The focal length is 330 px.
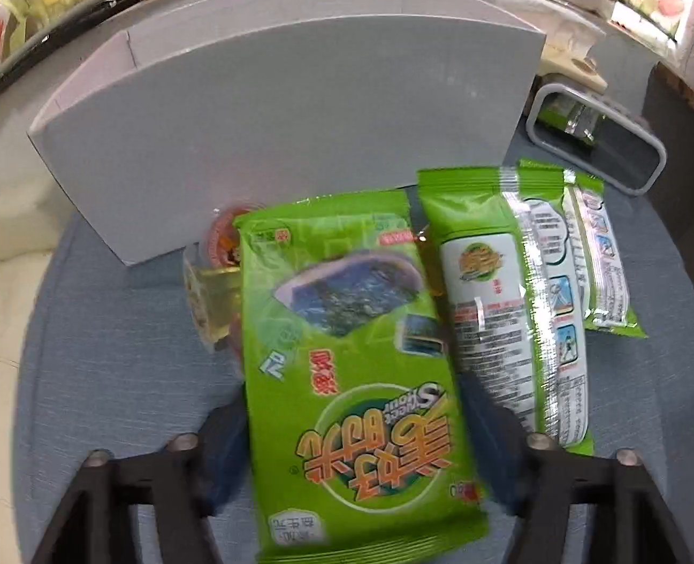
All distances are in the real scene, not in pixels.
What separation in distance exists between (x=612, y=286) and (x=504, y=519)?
0.148 meters

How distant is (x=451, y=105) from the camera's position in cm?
16.4

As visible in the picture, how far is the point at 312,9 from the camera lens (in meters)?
0.238

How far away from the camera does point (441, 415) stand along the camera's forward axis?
0.099 m

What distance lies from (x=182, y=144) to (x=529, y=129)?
27.6cm

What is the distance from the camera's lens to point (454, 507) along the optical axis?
0.084m

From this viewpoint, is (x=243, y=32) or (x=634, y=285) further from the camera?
(x=634, y=285)

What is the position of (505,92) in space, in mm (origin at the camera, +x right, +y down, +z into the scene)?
(97, -118, 162)

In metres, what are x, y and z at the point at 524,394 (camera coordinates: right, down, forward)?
(0.072, 0.046, 0.115)

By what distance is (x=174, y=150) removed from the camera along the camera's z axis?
0.452 ft

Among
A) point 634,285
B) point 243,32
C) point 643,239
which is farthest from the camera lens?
point 643,239

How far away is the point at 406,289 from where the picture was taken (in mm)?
121

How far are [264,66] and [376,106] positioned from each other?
0.063m

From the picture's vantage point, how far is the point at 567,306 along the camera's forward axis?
0.400ft

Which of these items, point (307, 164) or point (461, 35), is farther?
point (307, 164)

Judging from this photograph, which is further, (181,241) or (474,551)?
(181,241)

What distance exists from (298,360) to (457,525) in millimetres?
78

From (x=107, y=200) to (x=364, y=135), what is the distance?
0.149m

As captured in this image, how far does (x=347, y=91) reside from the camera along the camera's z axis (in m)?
0.142

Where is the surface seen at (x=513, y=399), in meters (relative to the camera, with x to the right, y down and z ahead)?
(0.067, 0.047, 0.115)

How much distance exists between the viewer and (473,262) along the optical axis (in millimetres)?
123

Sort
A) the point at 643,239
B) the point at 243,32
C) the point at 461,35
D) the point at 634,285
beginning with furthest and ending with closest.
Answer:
the point at 643,239 → the point at 634,285 → the point at 461,35 → the point at 243,32

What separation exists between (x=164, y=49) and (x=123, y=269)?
0.721 feet
